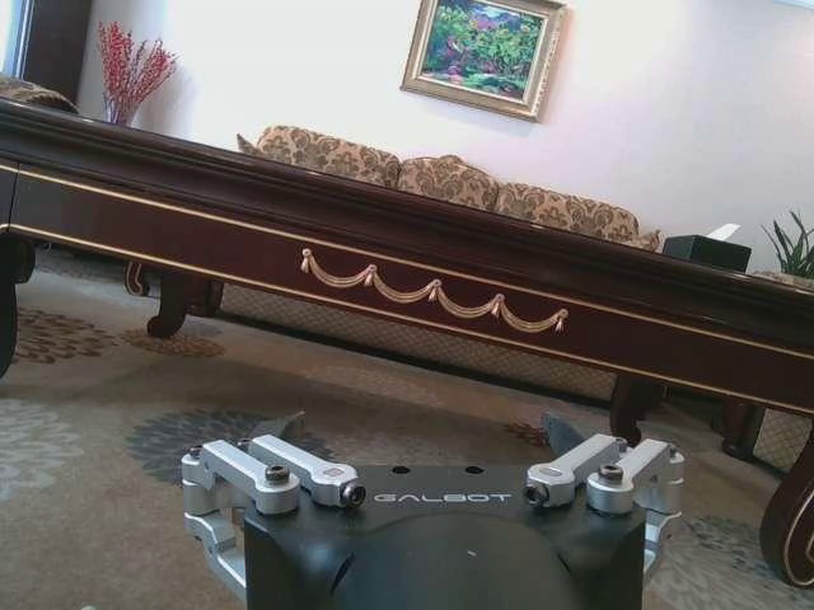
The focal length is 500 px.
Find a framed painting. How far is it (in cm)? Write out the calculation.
Location: (481, 54)
Edge pixels: (414, 30), (551, 63)
Size in pixels = √((551 - 414)² + (63 - 30)²) = 141 px
Real size ≈ 78.2 cm
Distance from the camera = focal length · real size / size in pixels = 500 · 78.2 / 141 = 277.3 cm
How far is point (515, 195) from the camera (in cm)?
257.6
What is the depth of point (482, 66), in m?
2.78
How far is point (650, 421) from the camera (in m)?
2.01
